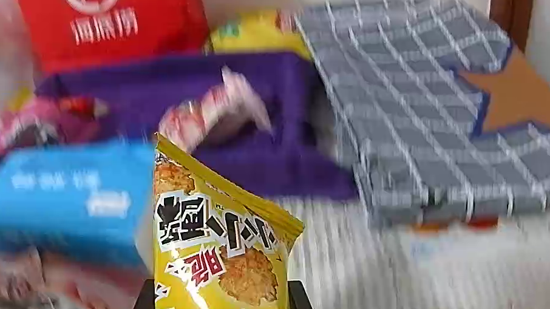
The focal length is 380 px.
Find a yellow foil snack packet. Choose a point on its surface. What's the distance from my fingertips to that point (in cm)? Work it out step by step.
Where the fingertips would meet: at (226, 298), depth ~ 12.9 cm
Yellow foil snack packet: at (223, 243), depth ~ 9.8 cm
Forward = object depth - fingertip depth = 9.8 - 12.9 = -3.1 cm
Right of the fingertips ~ -0.1 cm
Down from the fingertips ~ -2.4 cm
Total distance = sqrt(forward**2 + right**2 + down**2) = sqrt((-3.1)**2 + (-0.1)**2 + (-2.4)**2) = 3.9 cm
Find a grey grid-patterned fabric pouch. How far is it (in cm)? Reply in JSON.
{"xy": [389, 57], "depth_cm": 36.6}
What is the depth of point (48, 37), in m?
0.431
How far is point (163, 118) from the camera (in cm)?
38.3
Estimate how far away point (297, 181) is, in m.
0.268
